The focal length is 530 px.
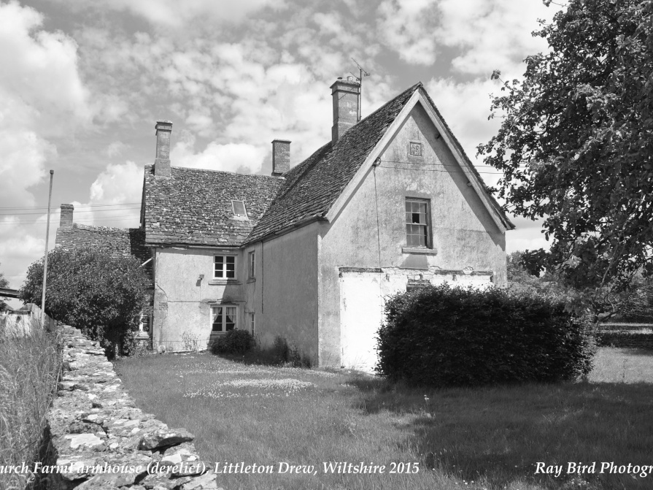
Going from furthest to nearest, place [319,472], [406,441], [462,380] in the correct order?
[462,380] > [406,441] > [319,472]

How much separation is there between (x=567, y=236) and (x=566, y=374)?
430 centimetres

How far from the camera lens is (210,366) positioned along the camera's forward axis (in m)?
17.8

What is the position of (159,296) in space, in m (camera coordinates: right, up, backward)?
(-7.29, -2.23, -23.44)

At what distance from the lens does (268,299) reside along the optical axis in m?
21.3

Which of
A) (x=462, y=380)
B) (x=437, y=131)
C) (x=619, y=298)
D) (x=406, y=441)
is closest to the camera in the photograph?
(x=406, y=441)

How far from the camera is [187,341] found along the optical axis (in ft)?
77.5

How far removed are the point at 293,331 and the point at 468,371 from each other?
815cm

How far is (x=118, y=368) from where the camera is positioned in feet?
58.1

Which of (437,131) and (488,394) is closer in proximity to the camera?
(488,394)

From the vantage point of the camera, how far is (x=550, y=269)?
11892 mm

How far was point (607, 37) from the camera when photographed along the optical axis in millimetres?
12420

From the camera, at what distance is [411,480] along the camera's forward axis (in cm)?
593

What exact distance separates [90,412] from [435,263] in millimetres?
14191

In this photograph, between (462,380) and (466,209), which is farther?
(466,209)

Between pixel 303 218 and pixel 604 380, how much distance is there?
1027 centimetres

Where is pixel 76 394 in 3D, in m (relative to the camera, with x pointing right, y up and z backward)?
(-3.63, -2.17, -7.82)

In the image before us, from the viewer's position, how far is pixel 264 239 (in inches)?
855

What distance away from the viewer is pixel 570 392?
36.0 feet

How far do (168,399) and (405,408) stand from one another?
486 cm

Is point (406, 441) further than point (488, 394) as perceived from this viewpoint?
No

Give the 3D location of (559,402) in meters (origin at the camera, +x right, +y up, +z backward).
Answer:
(4.31, -2.92, -9.81)

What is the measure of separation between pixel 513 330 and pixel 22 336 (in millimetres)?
12794
